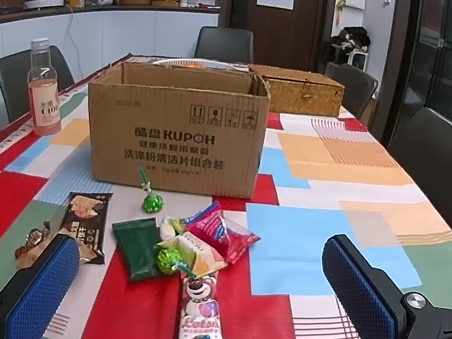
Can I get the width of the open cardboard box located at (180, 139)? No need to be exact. 232 millimeters.
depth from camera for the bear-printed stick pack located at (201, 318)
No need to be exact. 230 millimeters.
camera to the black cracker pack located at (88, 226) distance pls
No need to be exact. 321 millimeters.
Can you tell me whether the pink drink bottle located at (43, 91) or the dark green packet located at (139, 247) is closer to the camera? The dark green packet.
